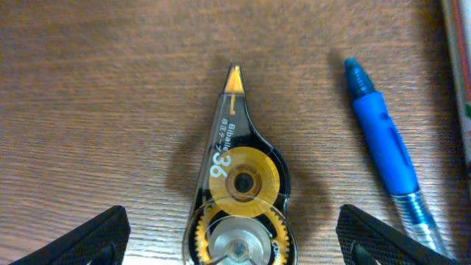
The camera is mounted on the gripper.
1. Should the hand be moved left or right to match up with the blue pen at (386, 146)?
Right
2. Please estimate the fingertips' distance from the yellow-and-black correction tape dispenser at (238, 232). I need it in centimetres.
Approx. 0.8 cm
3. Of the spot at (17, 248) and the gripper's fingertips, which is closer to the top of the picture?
The gripper's fingertips
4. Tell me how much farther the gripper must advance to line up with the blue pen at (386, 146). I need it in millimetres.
Approx. 9 mm
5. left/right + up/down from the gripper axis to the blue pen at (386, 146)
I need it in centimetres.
Right by 5.9 cm and up by 2.7 cm
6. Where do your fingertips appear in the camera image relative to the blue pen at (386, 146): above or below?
Below
